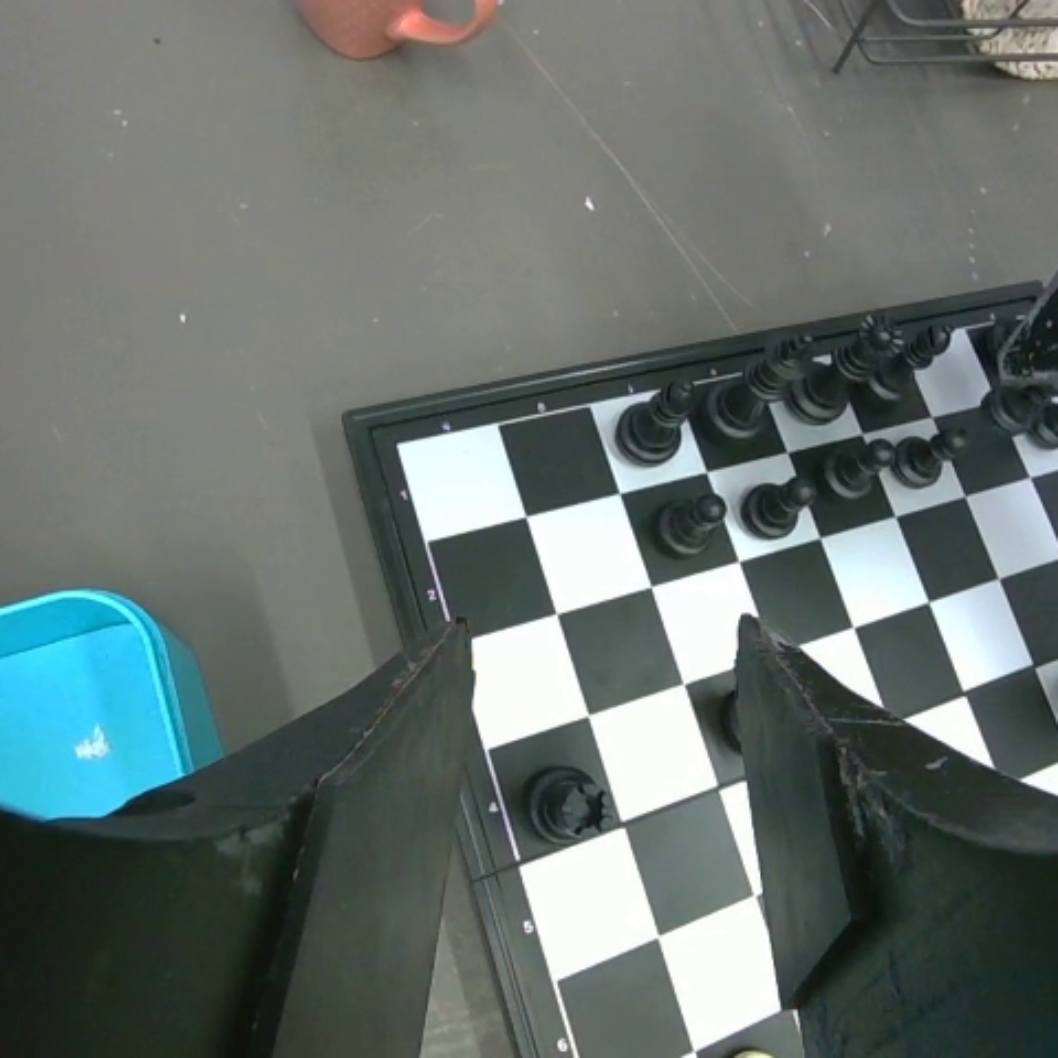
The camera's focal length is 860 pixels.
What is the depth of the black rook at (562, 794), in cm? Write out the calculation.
True size ≈ 2.4 cm
Edge pixels: (548, 767), (584, 838)
Size in the image = √((584 - 548)² + (838 - 767)²) = 80 px
Depth = focal length × true size / size in the image = 860 × 2.4 / 80 = 25.8 cm
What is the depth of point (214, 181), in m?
0.33
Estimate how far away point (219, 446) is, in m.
0.30
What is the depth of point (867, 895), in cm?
7.4
